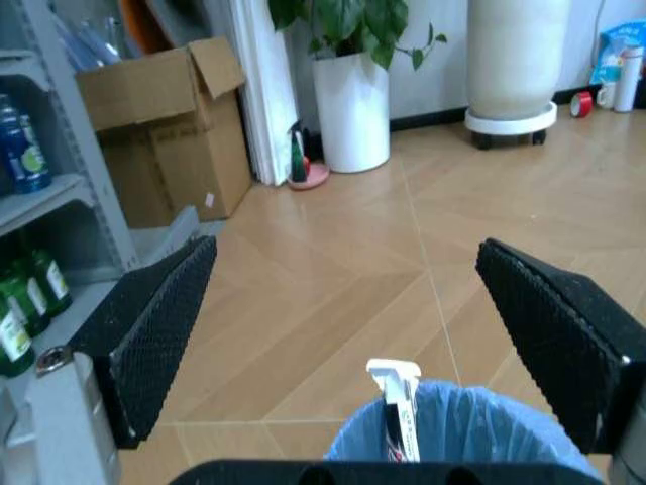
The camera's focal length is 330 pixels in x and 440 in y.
> Tell which is farther away: pixel 105,110 or pixel 493,315.
pixel 105,110
> Measure the straight-line distance from pixel 496,132 to pixel 297,209. Give it in feet. No need to be exact. Digits only.
3
> need distance pixel 105,110 to pixel 493,315
Give it in feet. No need to be exact. Digits only.
5
> Would you say pixel 640,75 or pixel 360,213 is farther from the camera?
pixel 640,75
> Estimate how far from the lens pixel 537,147 is. Give it in feet. No need to be exact. Digits only.
5
> What is the true 3D distance from pixel 640,75 to pixel 537,147 in feet? No need to be exact. Digits only.
2
